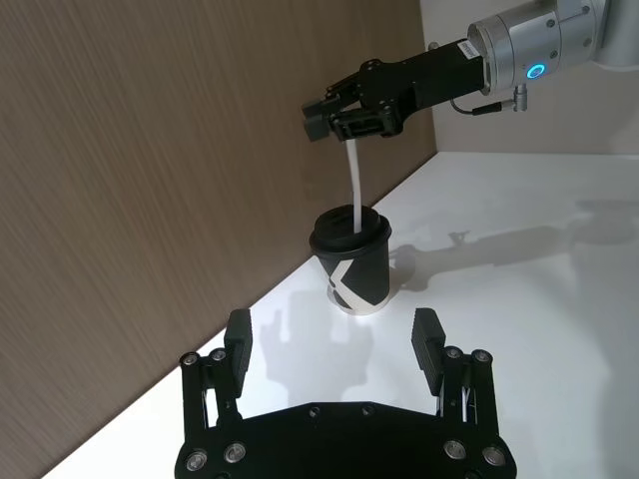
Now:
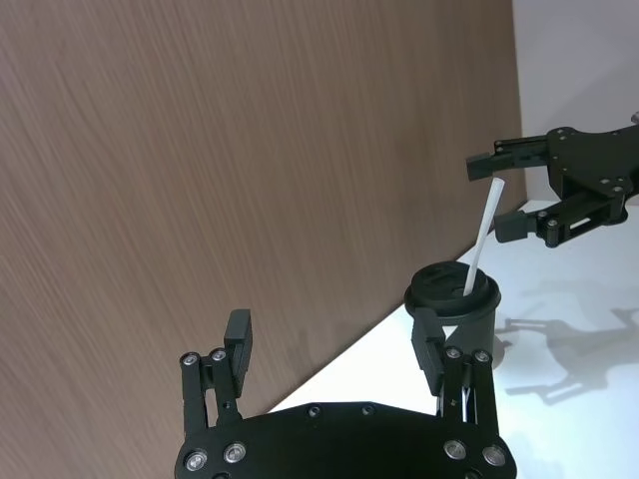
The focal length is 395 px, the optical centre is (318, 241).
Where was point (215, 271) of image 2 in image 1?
[124, 222]
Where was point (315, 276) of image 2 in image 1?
[229, 225]
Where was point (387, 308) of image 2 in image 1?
[304, 257]
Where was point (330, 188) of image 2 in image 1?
[239, 139]
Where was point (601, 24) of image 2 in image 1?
out of view
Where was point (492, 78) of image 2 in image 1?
[398, 33]
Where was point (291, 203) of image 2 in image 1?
[198, 154]
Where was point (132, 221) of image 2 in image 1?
[28, 172]
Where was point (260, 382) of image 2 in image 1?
[181, 326]
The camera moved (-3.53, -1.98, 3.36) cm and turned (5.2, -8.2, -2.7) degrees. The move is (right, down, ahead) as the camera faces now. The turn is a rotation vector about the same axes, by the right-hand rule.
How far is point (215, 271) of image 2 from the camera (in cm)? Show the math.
Same point in image 1: (124, 222)
Lens distortion: small
With the camera's turn undone = (124, 222) rotated by (-5.2, 8.2, 2.7) degrees = (190, 251)
Disparity in x = 190 - 215 = -25 px
Pixels from centre = 190 - 318 = -128 px
Depth = (focal length * move right - pixels from centre * move ahead) / disparity = (395 * (-3.53) - (-128) * 3.36) / (-25) = (-1394.35 - (-430.08)) / (-25) = -964.27 / (-25) = 38.6 cm
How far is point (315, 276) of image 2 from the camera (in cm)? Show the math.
Same point in image 1: (229, 225)
Lens distortion: small
With the camera's turn undone = (229, 225) rotated by (-5.2, 8.2, 2.7) degrees = (287, 258)
Disparity in x = 287 - 315 = -28 px
Pixels from centre = 287 - 318 = -31 px
Depth = (focal length * move right - pixels from centre * move ahead) / disparity = (395 * (-3.53) - (-31) * 3.36) / (-28) = (-1394.35 - (-104.16)) / (-28) = -1290.19 / (-28) = 46.1 cm
